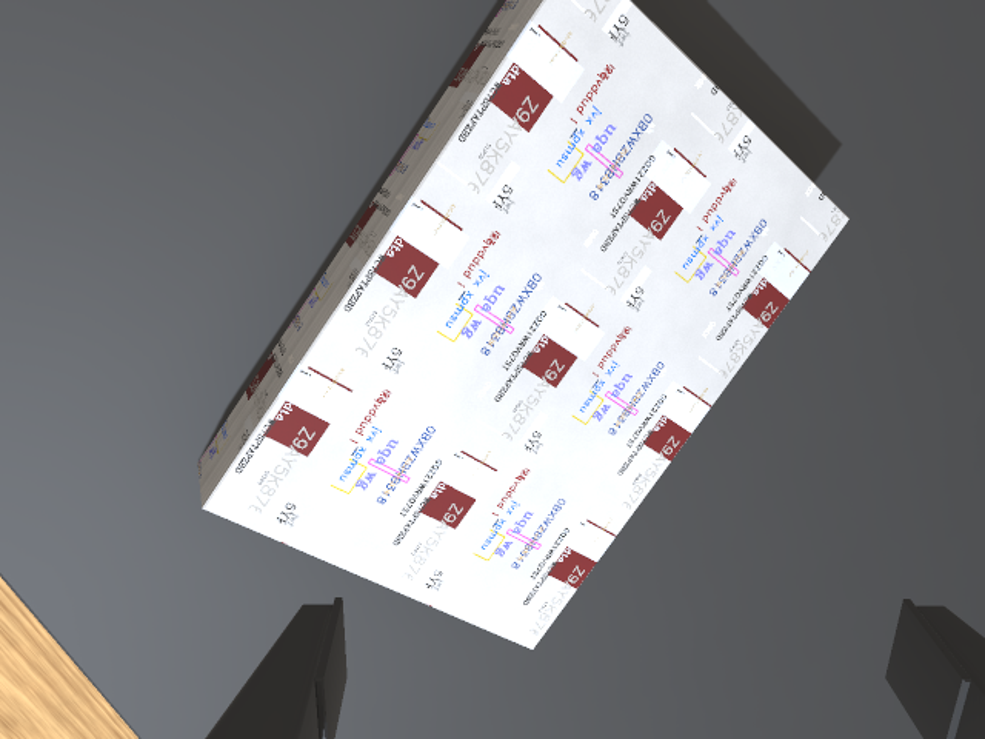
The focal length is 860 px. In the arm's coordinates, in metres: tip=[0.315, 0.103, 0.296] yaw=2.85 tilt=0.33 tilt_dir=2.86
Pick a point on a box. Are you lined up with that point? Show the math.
Box: at (524, 321)
Where the gripper would land: (302, 218)
Error right in the image ≈ 0.083 m
Error up in the image ≈ -0.040 m
Image right, in the arm's axes = (cos(yaw), sin(yaw)) = (cos(2.85), sin(2.85)) = (-0.958, 0.287)
Image up, in the arm's axes = (-sin(yaw), cos(yaw)) = (-0.287, -0.958)
Move = error right × image right + error up × image up = 0.083 × (-0.958, 0.287) + (-0.040) × (-0.287, -0.958) = (-0.068, 0.062) m
Target = tip + move = (0.315, 0.103) + (-0.068, 0.062) = (0.247, 0.165) m
Length of the move = √((-0.068)² + 0.062²) = 0.092 m
Lined up (within 0.02 m)? 0.092 ≥ 0.02, so no
